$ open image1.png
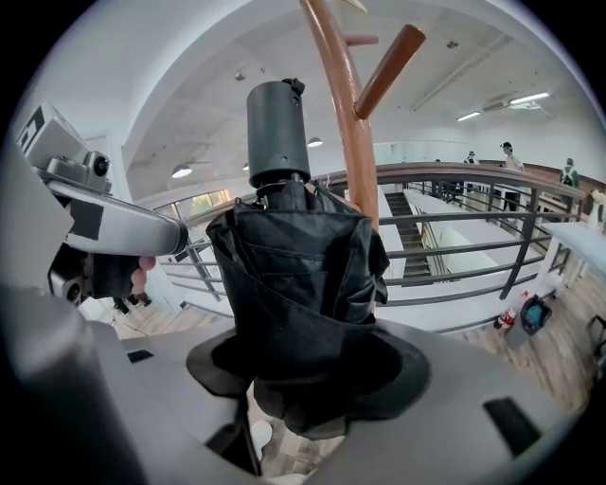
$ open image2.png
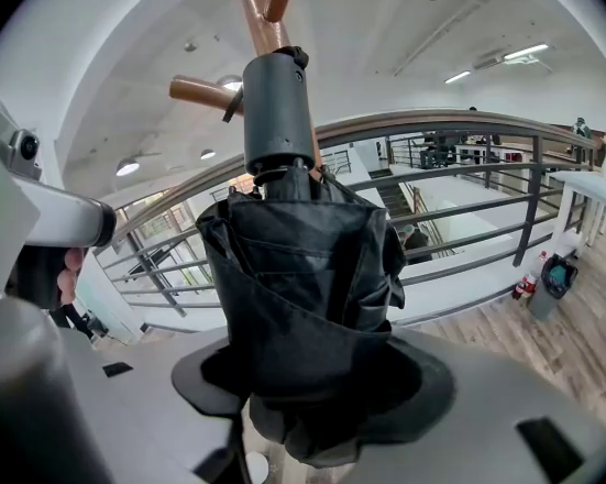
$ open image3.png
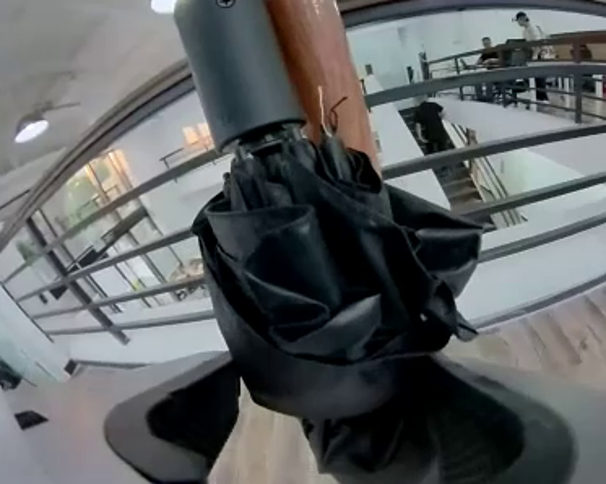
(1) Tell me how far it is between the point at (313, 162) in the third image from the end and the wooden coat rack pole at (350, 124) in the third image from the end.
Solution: 673.1 cm
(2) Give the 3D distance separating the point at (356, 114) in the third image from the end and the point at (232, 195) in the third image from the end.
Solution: 799.1 cm
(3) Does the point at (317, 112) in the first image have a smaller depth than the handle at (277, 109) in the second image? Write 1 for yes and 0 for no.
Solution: 0
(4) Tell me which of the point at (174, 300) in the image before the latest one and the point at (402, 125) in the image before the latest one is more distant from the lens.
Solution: the point at (174, 300) in the image before the latest one
